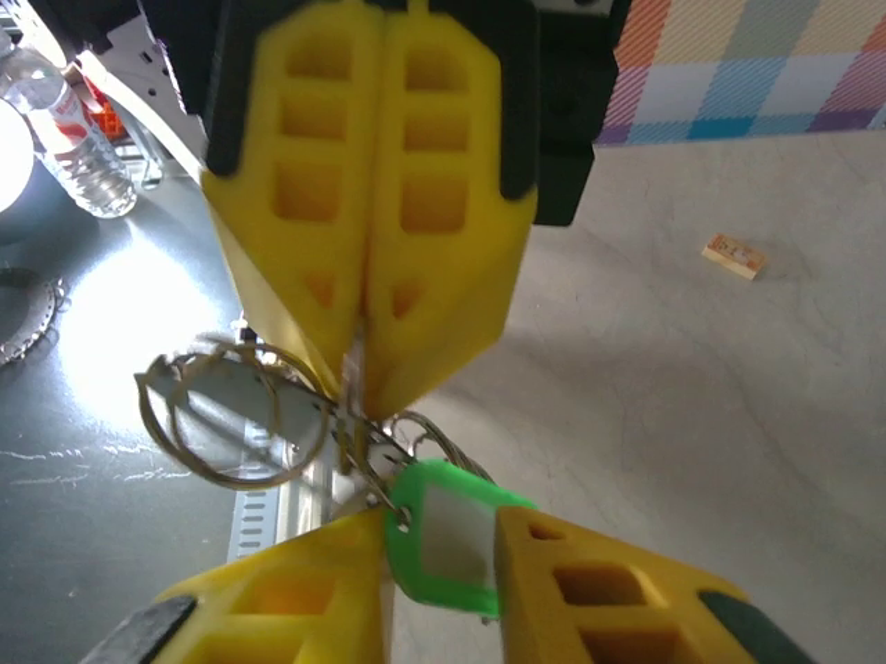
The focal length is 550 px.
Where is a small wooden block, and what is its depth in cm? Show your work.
Position in the image: (724, 249)
Opposite edges: (708, 242), (760, 269)
Apparent size = √((760 − 708)² + (269 − 242)²) = 59 px
Physical size ≈ 6.1 cm
Depth = focal length × physical size / apparent size = 550 × 6.1 / 59 = 56.9 cm
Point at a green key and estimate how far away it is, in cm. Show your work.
Position in the image: (440, 526)
Opposite edges: (428, 603), (470, 473)
Apparent size = √((470 − 428)² + (603 − 473)²) = 137 px
Physical size ≈ 2.2 cm
Depth = focal length × physical size / apparent size = 550 × 2.2 / 137 = 8.8 cm
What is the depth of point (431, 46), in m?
0.09
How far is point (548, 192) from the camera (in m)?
0.14
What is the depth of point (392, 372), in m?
0.07
